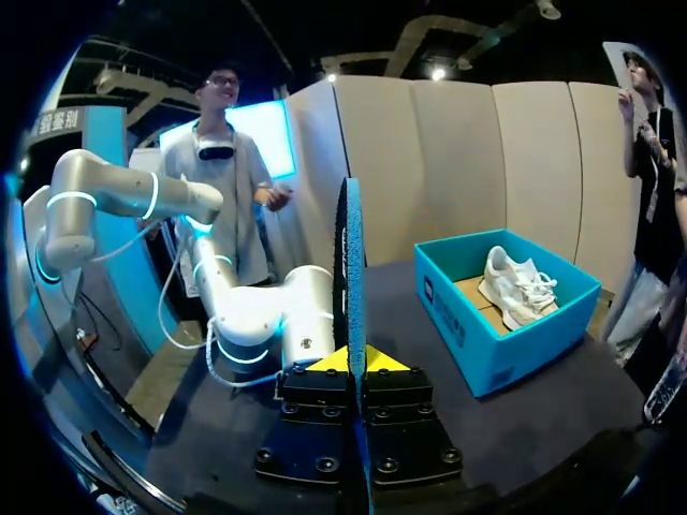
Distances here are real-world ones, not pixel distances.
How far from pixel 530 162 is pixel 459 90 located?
2.932 ft

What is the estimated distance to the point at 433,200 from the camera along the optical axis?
181.6cm

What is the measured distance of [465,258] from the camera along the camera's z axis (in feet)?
1.928

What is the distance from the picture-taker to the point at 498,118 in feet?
4.864

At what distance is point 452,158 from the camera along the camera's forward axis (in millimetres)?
1673

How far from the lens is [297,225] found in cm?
182.8

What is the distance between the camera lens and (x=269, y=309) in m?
0.323

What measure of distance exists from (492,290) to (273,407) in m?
0.542

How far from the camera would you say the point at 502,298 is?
42.8cm

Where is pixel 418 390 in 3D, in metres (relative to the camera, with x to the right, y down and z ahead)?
(0.023, 0.048, 0.075)

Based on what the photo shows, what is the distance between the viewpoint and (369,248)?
178.0 cm

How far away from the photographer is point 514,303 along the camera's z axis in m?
0.390

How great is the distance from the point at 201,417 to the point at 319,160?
1710 mm

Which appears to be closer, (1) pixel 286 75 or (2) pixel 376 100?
(2) pixel 376 100

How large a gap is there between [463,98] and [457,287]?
1.873m

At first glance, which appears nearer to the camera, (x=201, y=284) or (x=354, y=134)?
(x=201, y=284)

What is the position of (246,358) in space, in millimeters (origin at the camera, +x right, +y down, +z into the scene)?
(-189, 160, 322)

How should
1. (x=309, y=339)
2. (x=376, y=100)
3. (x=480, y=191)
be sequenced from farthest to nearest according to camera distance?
(x=480, y=191) > (x=376, y=100) > (x=309, y=339)

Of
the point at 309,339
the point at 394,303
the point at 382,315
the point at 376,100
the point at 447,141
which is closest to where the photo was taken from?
the point at 309,339

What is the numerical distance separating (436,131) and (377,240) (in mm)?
1082

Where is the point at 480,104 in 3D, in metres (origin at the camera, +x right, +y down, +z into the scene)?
(1.099, -1.445, 1.450)

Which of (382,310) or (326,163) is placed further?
(326,163)

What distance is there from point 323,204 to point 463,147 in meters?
1.307
